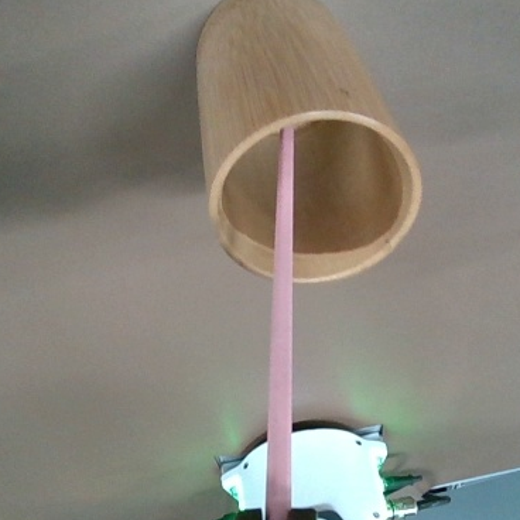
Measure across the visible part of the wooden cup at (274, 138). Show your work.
Actual span ≈ 7.5 cm
Endpoints: (202, 144), (395, 128)
Span in the image = sqrt((395 - 202)^2 + (144 - 128)^2) = 194 px
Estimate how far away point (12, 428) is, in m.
0.486
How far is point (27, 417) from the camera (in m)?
0.477
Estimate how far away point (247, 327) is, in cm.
43.9
